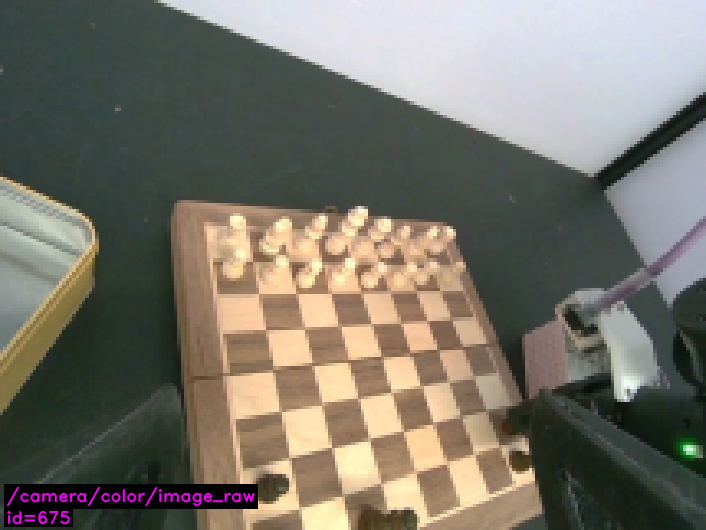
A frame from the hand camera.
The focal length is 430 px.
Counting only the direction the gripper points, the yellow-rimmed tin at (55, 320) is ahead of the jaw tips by 0.136 m.
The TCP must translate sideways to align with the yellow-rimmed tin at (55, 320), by 0.176 m to the left.
